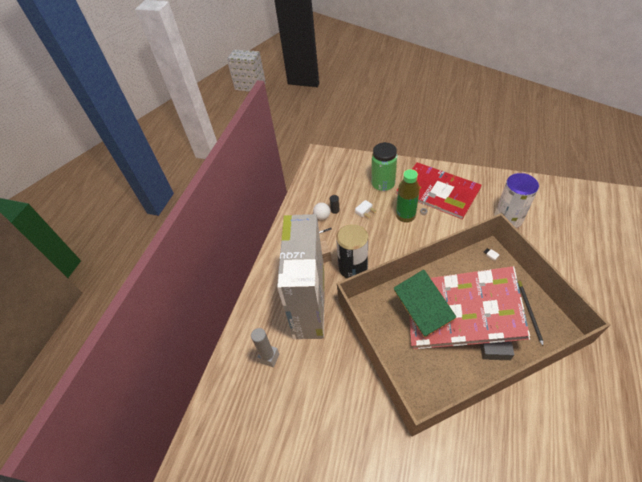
> What's the range from the camera to the bottle @ x=408, y=197, in inches?
The z-distance from the camera to the bottle @ x=408, y=197 is 38.0 in.
> The charger @ x=364, y=209 and the block @ x=497, y=351: which of them is farther from the lens?
In terms of distance to the camera, between the charger @ x=364, y=209 and the block @ x=497, y=351 the larger belongs to the charger.
> Say how much deeper point x=271, y=181 sits than point x=461, y=193. Give it in inches.
In this image, point x=271, y=181 is behind point x=461, y=193 by roughly 9.8 in.
> Verify: point x=554, y=229 has smaller depth from the camera than point x=599, y=400.
nope
> I want to know how far point x=583, y=428 is from the camera. Give it in inches.
Along the camera's viewing axis, point x=583, y=428 is 28.7 in out.
> How much further from the camera does point x=126, y=274 appear to be than point x=457, y=387, in inches?
In this image, point x=126, y=274 is behind point x=457, y=387 by roughly 54.1 in.
> Compute the depth of the box @ x=302, y=276 in camera coordinates. Give it in inches.
The camera depth at the box @ x=302, y=276 is 28.2 in.
